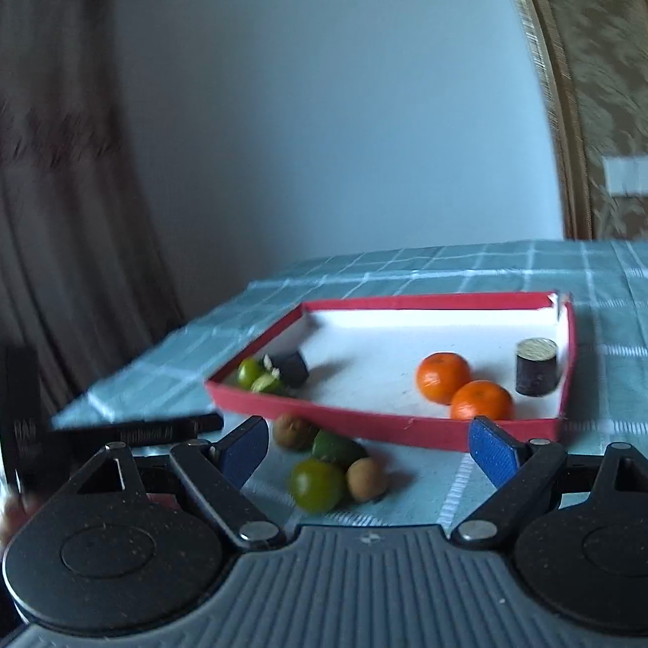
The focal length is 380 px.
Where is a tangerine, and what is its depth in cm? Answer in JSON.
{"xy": [440, 374], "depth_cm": 27.3}
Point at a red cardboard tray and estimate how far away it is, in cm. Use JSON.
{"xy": [363, 349], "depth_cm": 39.2}
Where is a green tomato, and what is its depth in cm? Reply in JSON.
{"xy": [316, 482], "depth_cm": 20.4}
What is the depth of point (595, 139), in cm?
64.9
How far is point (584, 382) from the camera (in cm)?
26.1
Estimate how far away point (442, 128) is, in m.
0.788
